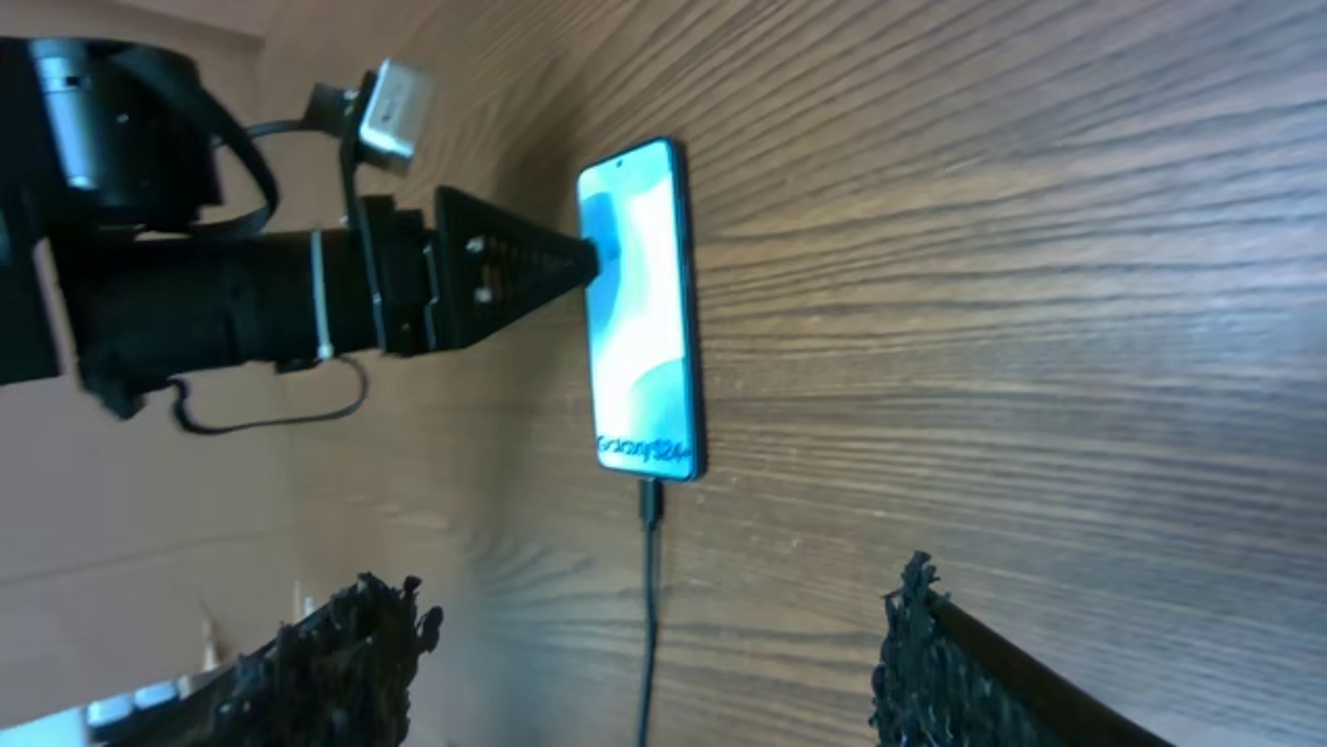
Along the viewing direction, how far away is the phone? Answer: 0.325 metres.
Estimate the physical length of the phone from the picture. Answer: 0.160 metres.
